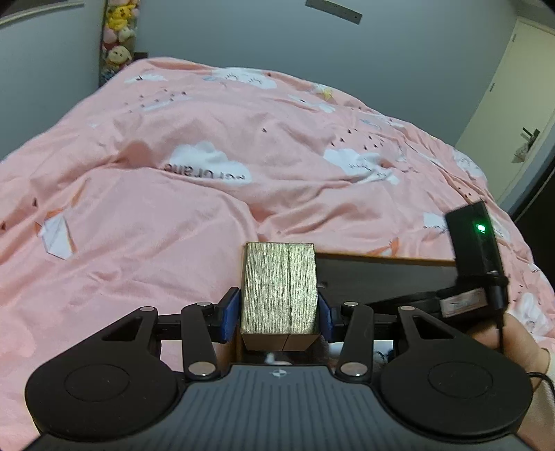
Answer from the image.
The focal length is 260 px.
Of the orange-rimmed storage box at (382,258) and pixel (217,254), which has the smaller depth?

The orange-rimmed storage box at (382,258).

Which of the pink cloud-print duvet at (208,173) and the gold ribbed box at (279,291) is at the front, depth-wise?

The gold ribbed box.

So how much further back is pixel (265,20) than pixel (65,263), then?

1.151 meters.

Please report the distance between the lens and pixel (460,112).

1.867 meters.

Can you tell if pixel (174,37) is closer to the camera than pixel (210,317)? Yes or no?

No.

